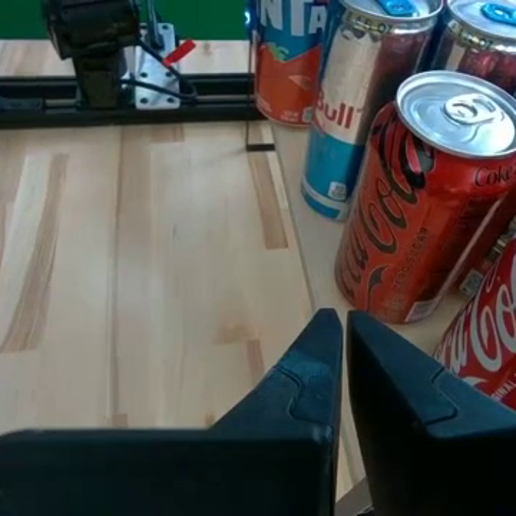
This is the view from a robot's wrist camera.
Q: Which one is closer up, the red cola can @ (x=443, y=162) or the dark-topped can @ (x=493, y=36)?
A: the red cola can
